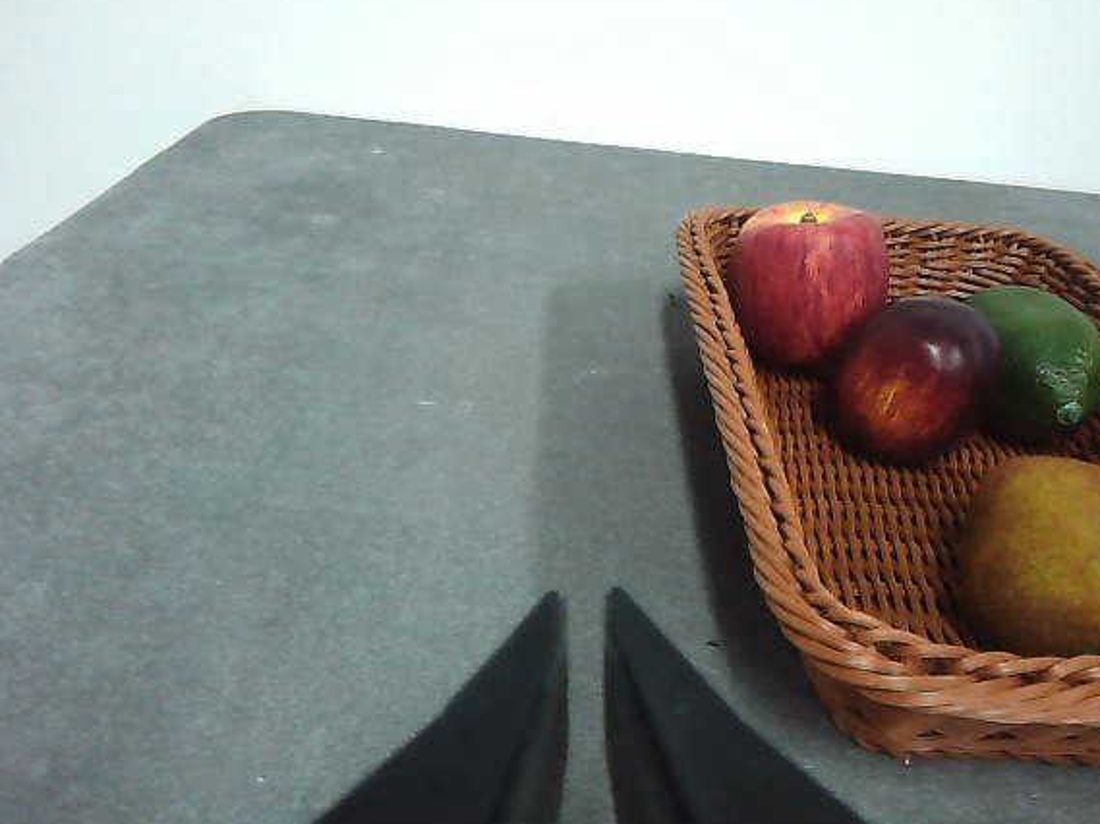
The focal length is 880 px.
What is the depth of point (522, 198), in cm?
59.2
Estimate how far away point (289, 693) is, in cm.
24.3
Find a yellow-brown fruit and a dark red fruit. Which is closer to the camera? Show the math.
Yellow-brown fruit: at (1066, 556), depth ≈ 24.6 cm
Dark red fruit: at (915, 376), depth ≈ 32.0 cm
Depths: 24.6 < 32.0
Closer to the camera: yellow-brown fruit
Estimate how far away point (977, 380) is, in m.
0.323
